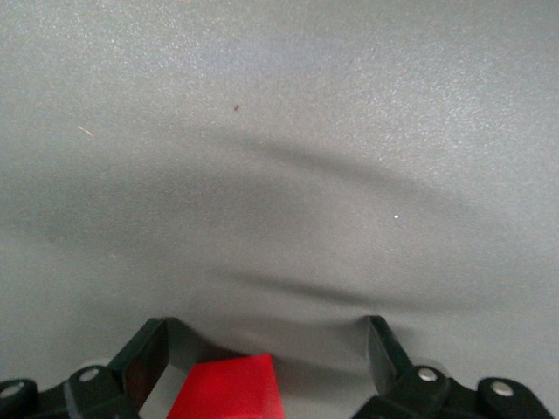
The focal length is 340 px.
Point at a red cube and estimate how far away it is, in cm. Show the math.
Pixel: (229, 390)
Edges: (182, 386), (277, 386)
Size in the image = 277 - 182 = 95 px
Actual size ≈ 3.8 cm
Depth = focal length * actual size / size in the image = 340 * 3.8 / 95 = 13.6 cm
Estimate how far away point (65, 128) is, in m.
0.14
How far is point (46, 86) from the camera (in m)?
0.13
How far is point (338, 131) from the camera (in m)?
0.13
